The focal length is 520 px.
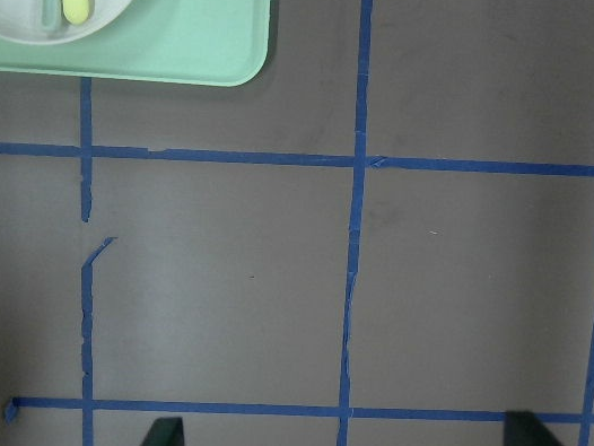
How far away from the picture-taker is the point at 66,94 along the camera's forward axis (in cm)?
47.1

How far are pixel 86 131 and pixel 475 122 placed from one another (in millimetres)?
351

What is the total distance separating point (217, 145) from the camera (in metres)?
0.476

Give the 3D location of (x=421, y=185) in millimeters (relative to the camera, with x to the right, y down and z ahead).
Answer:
(115, -34, 482)

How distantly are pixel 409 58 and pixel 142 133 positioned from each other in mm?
247

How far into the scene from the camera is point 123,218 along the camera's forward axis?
1.583ft

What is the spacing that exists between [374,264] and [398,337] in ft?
0.244

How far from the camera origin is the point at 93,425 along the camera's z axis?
0.503m

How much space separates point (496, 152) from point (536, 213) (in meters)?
0.069

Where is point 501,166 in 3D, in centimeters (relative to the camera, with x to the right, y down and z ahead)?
(18.8, -5.2, 48.1)

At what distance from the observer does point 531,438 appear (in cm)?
12.7

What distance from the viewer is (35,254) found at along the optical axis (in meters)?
0.485

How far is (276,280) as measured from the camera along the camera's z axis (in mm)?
490

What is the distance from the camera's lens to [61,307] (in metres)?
0.490

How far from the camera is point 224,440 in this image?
0.506 meters

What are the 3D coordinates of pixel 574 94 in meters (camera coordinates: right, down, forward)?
(0.251, -0.116, 0.475)

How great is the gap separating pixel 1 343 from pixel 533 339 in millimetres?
507

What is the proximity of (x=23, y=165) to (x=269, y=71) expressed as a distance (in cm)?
23.8
